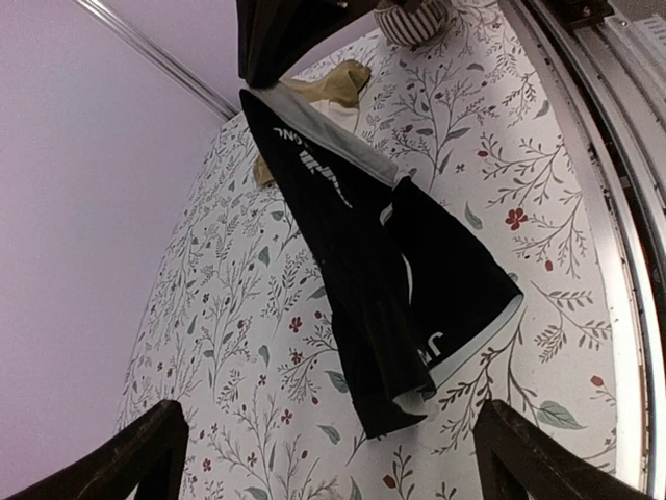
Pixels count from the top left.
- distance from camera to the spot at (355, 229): 20.3 cm
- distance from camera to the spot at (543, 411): 17.5 cm
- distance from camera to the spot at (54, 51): 52.0 cm
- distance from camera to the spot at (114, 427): 51.0 cm
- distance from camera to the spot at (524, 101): 29.0 cm
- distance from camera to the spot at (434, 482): 19.4 cm
